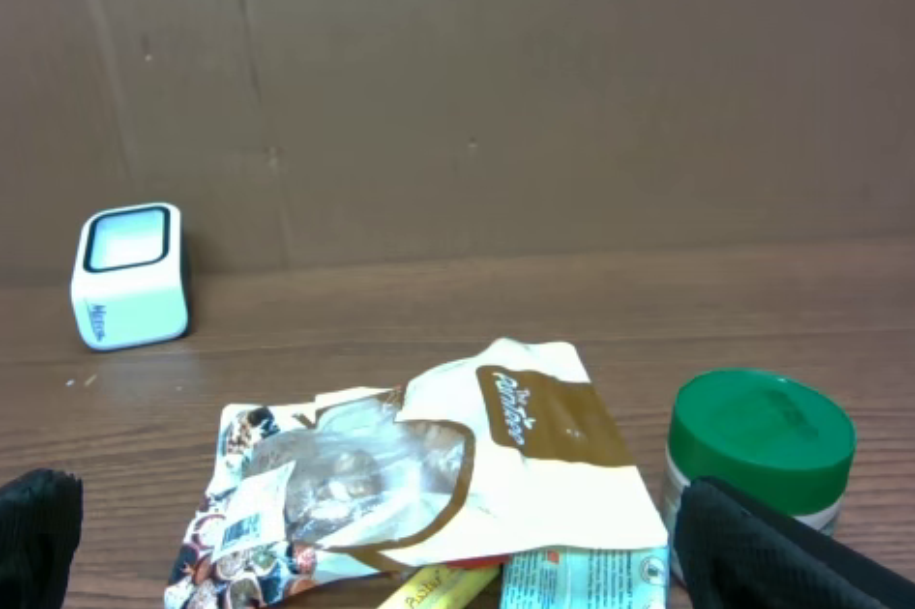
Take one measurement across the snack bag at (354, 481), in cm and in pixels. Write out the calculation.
Physical span ≈ 21.2 cm
Edges: (199, 508), (617, 437)
Span in pixels = √((617 − 199)² + (508 − 437)²) = 424 px
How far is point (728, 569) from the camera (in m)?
0.081
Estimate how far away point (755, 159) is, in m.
0.561
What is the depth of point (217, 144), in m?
0.608
